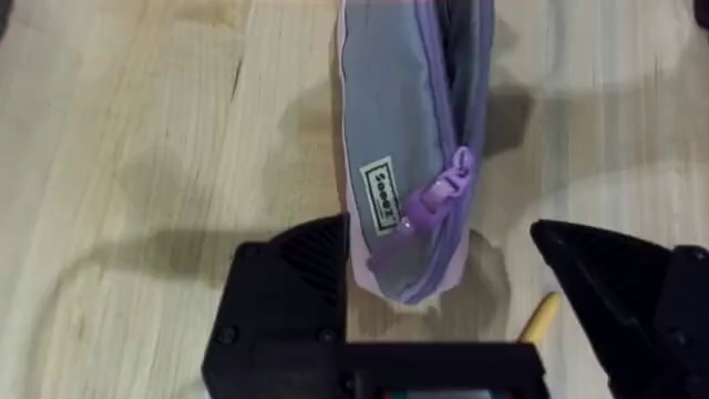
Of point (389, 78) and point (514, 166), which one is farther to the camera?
point (514, 166)

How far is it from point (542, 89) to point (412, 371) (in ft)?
0.96

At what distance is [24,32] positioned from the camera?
0.25 meters

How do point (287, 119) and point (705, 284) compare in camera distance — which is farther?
point (287, 119)

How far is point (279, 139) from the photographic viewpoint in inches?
10.48

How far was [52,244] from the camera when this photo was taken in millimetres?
228

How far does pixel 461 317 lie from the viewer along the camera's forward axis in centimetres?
26.8

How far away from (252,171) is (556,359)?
0.24 metres

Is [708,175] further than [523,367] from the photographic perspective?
Yes

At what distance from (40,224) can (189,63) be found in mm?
130

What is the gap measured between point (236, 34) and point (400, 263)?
18.9 centimetres

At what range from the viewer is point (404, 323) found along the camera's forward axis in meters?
0.26

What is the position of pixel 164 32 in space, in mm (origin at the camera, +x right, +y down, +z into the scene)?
(-122, -112, 264)

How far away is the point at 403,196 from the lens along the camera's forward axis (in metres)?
0.20

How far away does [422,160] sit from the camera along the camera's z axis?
0.627 feet

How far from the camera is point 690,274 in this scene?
14.3 centimetres

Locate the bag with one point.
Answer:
(399, 123)

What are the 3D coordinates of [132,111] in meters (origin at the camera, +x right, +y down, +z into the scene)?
(-0.136, -0.057, 0.250)
